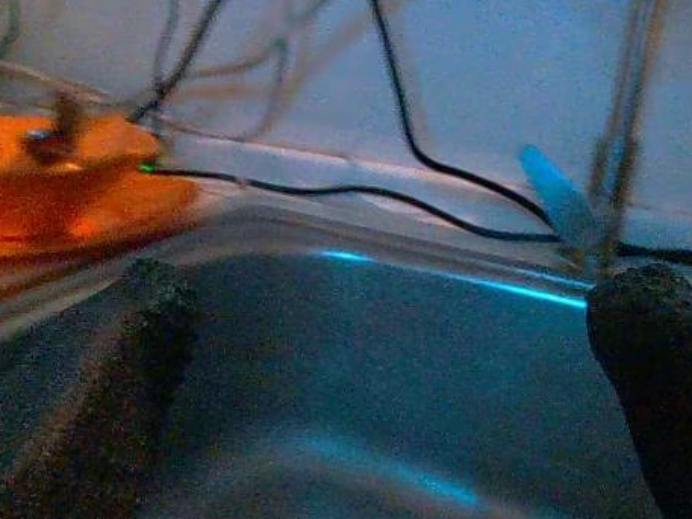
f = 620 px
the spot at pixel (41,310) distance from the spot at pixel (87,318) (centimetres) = 25.9
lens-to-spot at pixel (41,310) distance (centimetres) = 30.7
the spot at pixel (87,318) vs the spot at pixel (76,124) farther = spot at pixel (76,124)
